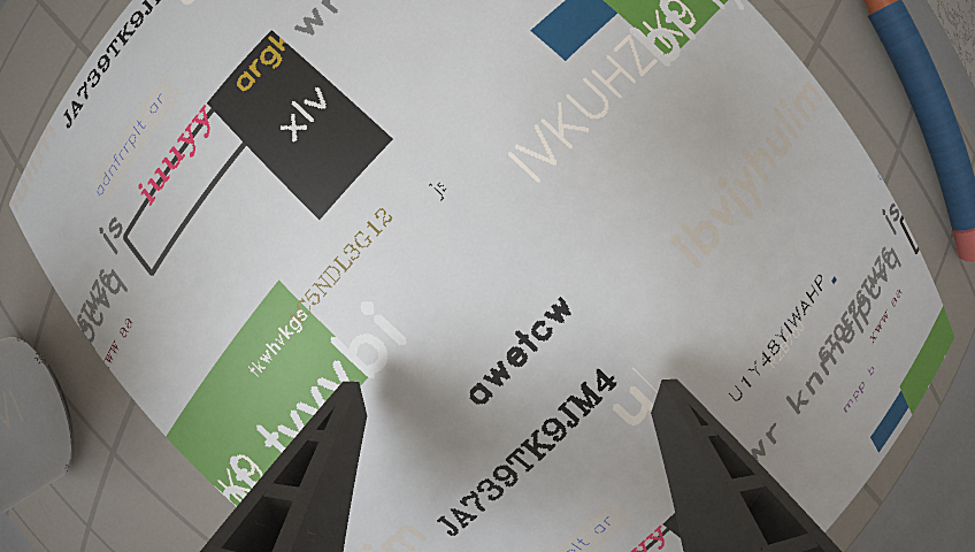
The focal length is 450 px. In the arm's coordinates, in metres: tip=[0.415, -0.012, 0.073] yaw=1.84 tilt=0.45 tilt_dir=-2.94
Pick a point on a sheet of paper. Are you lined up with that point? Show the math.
Sheet of paper: pixel (484, 254)
Going straight down, the gripper lands at: (508, 386)
Gap right in the image ≈ -0.006 m
Gap up in the image ≈ 0.032 m
Image right, in the arm's axes = (cos(yaw), sin(yaw)) = (cos(1.84), sin(1.84)) = (-0.266, 0.964)
Image up, in the arm's axes = (-sin(yaw), cos(yaw)) = (-0.964, -0.266)
Move = gap right × image right + gap up × image up = -0.006 × (-0.266, 0.964) + 0.032 × (-0.964, -0.266) = (-0.029, -0.014) m
New position = tip + move = (0.415, -0.012) + (-0.029, -0.014) = (0.386, -0.026) m
Distance to move = √((-0.029)² + (-0.014)²) = 0.032 m
Lined up (within 0.02 m)? 0.032 ≥ 0.02, so no
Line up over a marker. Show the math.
Marker: pixel (930, 116)
Going straight down, the gripper lands at: (508, 386)
Gap right in the image ≈ 0.146 m
Gap up in the image ≈ 0.083 m
Image right, in the arm's axes = (cos(yaw), sin(yaw)) = (cos(1.84), sin(1.84)) = (-0.266, 0.964)
Image up, in the arm's axes = (-sin(yaw), cos(yaw)) = (-0.964, -0.266)
Move = gap right × image right + gap up × image up = 0.146 × (-0.266, 0.964) + 0.083 × (-0.964, -0.266) = (-0.119, 0.119) m
New position = tip + move = (0.415, -0.012) + (-0.119, 0.119) = (0.296, 0.107) m
Distance to move = √((-0.119)² + 0.119²) = 0.168 m
Lined up already (within 0.02 m)? 0.168 ≥ 0.02, so no
